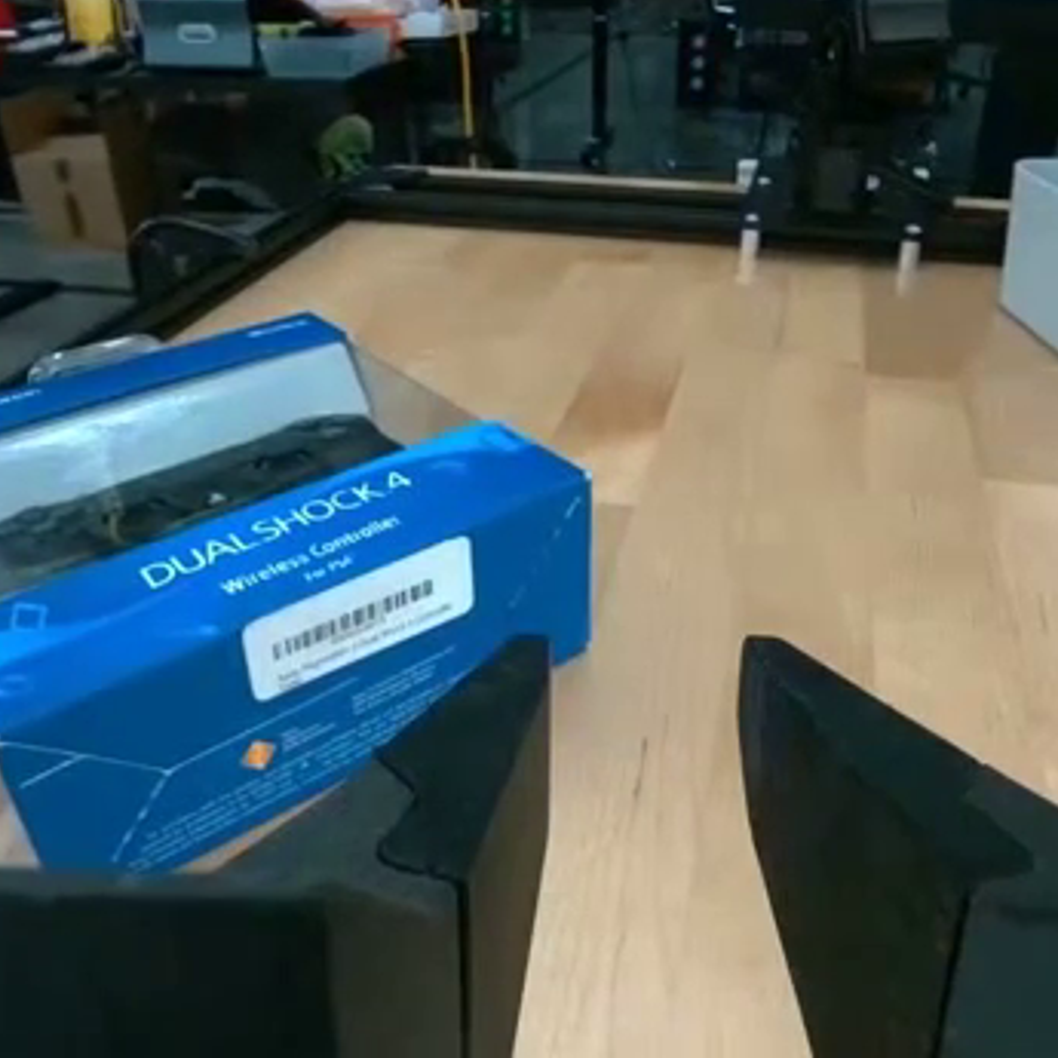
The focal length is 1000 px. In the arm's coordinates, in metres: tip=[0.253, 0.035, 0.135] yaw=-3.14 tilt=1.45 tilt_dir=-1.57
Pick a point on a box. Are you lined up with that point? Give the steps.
Box: at (225, 578)
Going straight down, the gripper lands: below the picture
Error right in the picture ≈ -0.093 m
Error up in the picture ≈ 0.129 m
Picture right, in the arm's axes = (cos(yaw), sin(yaw)) = (cos(-3.14), sin(-3.14)) = (-1.000, -0.002)
Picture up, in the arm's axes = (-sin(yaw), cos(yaw)) = (0.002, -1.000)
Move = error right * picture right + error up * picture up = -0.093 * (-1.000, -0.002) + 0.129 * (0.002, -1.000) = (0.093, -0.129) m
Goal = tip + move = (0.253, 0.035) + (0.093, -0.129) = (0.346, -0.094) m
Length of the move = sqrt(0.093^2 + (-0.129)^2) = 0.159 m
Lined up (within 0.02 m)? 0.159 >= 0.02, so no
